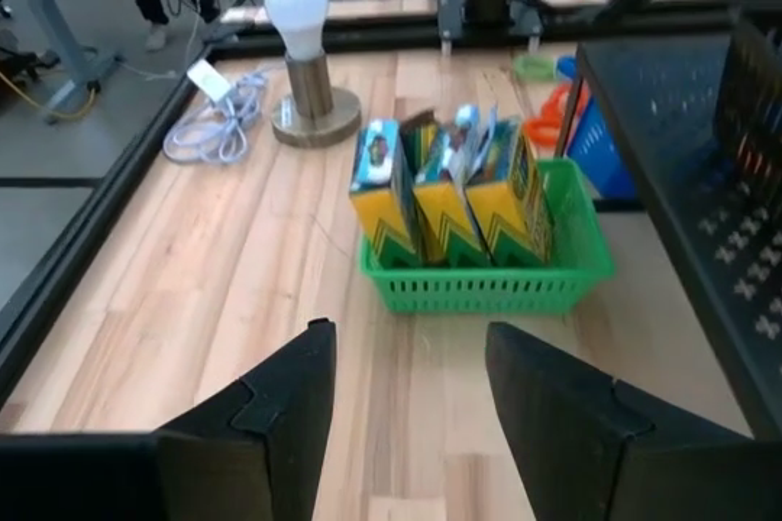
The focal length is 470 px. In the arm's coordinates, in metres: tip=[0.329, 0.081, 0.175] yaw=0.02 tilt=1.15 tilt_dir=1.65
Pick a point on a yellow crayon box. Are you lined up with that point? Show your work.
Yellow crayon box: at (455, 183)
Going straight down, the gripper lands: below the image
Gap right in the image: about 0.028 m
Gap up in the image: about 0.163 m
Image right, in the arm's axes = (cos(yaw), sin(yaw)) = (cos(0.02), sin(0.02)) = (1.000, 0.020)
Image up, in the arm's axes = (-sin(yaw), cos(yaw)) = (-0.020, 1.000)
Move = gap right * image right + gap up * image up = 0.028 * (1.000, 0.020) + 0.163 * (-0.020, 1.000) = (0.025, 0.164) m
New position = tip + move = (0.329, 0.081) + (0.025, 0.164) = (0.354, 0.245) m
Length of the move = sqrt(0.025^2 + 0.164^2) = 0.166 m
Lined up (within 0.02 m)? 0.166 >= 0.02, so no
